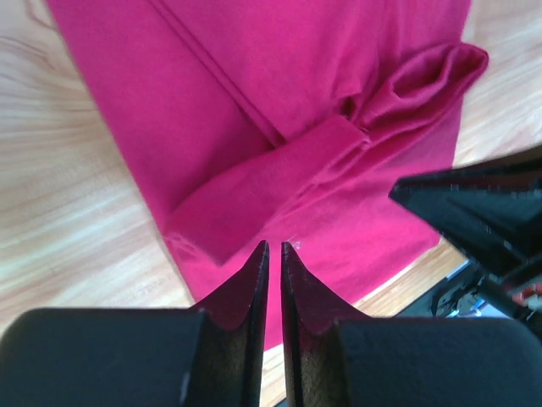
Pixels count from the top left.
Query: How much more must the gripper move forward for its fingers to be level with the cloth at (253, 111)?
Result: 6 cm
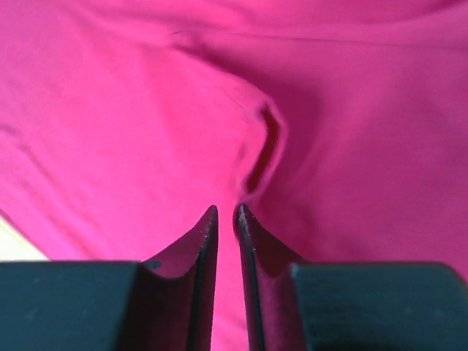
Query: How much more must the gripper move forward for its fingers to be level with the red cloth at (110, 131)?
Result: 7 cm
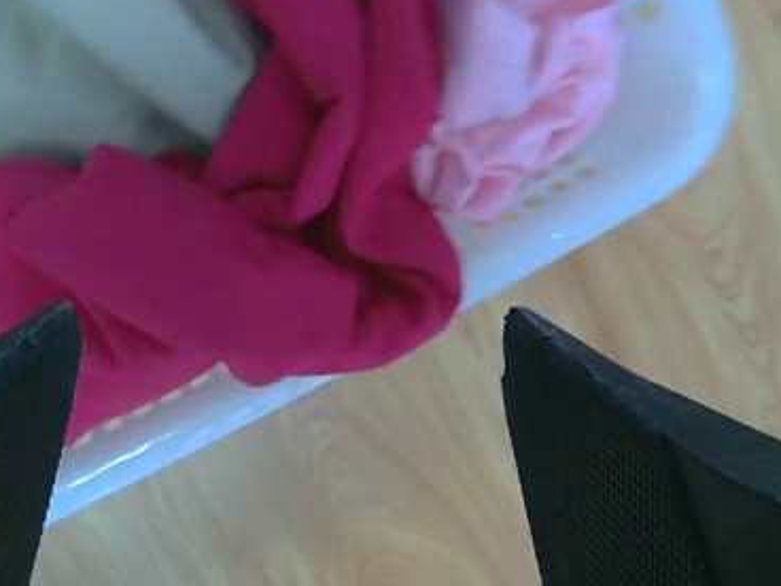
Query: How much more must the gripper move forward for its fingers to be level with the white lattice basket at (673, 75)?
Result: 13 cm
